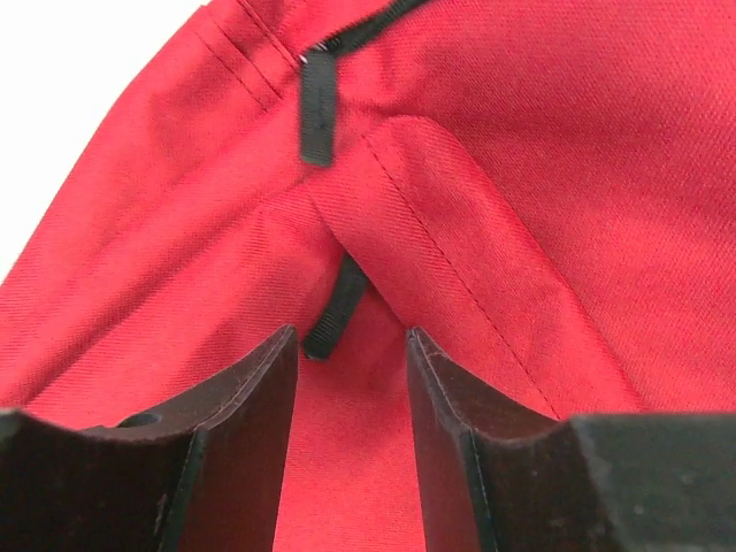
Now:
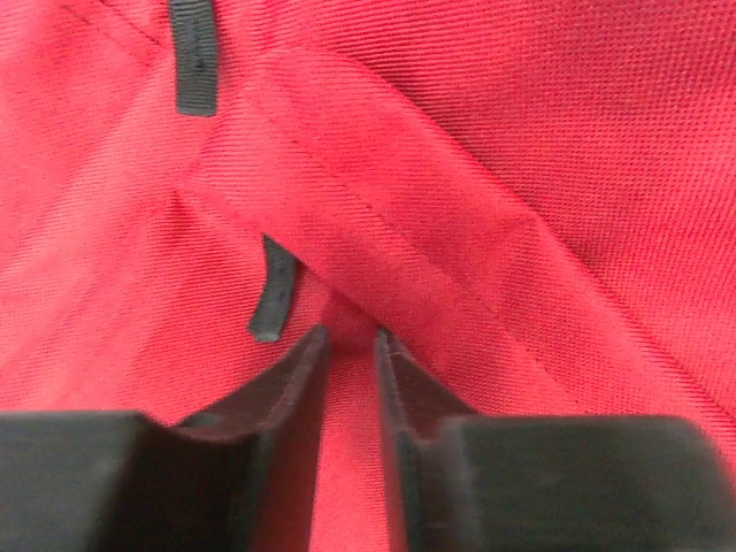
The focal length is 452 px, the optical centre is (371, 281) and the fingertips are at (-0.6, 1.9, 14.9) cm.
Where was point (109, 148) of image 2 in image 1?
[217, 169]
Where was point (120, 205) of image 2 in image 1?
[217, 215]
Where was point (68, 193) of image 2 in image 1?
[173, 199]
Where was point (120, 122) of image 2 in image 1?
[231, 150]
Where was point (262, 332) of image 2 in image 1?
[314, 351]
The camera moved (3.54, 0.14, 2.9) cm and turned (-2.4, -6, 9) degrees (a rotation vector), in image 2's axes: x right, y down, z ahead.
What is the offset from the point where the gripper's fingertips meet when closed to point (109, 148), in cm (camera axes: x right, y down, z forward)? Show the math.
Same point in image 1: (217, 169)
Lens distortion: small
With the camera's turn undone = (217, 169) rotated by (2.4, 6, -9) degrees = (250, 174)
Shift in x = 250 - 109 = 141 px
Pixels from centre = 250 - 371 = -121 px
Depth = (focal length × move right - pixels from centre × move ahead) / shift = (452 × 3.54 - (-121) × 2.9) / 141 = (1600.08 - (-350.9)) / 141 = 1950.98 / 141 = 13.8 cm
Right of the camera = (x - centre x) × depth / focal length = (109 - 371) × 13.8 / 452 = -8.0 cm
Down from the camera = (y - centre y) × depth / focal length = (148 - 281) × 13.8 / 452 = -4.1 cm
Offset = (right, down, depth) - fingertips = (-8.0, -4.1, 13.8) - (-0.6, 1.9, 14.9) = (-7.4, -6.0, -1.1) cm
Between the fingers? no
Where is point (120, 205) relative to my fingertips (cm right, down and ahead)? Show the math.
Same point in image 1: (217, 215)
Lens distortion: small
With the camera's turn undone = (217, 215) rotated by (2.4, 6, -9) degrees = (258, 219)
Shift in x = 258 - 120 = 138 px
Pixels from centre = 258 - 371 = -113 px
Depth = (focal length × move right - pixels from centre × move ahead) / shift = (452 × 3.54 - (-113) × 2.9) / 138 = (1600.08 - (-327.7)) / 138 = 1927.78 / 138 = 14.0 cm
Right of the camera = (x - centre x) × depth / focal length = (120 - 371) × 14.0 / 452 = -7.8 cm
Down from the camera = (y - centre y) × depth / focal length = (205 - 281) × 14.0 / 452 = -2.4 cm
Offset = (right, down, depth) - fingertips = (-7.8, -2.4, 14.0) - (-0.6, 1.9, 14.9) = (-7.2, -4.3, -0.9) cm
Between the fingers? no
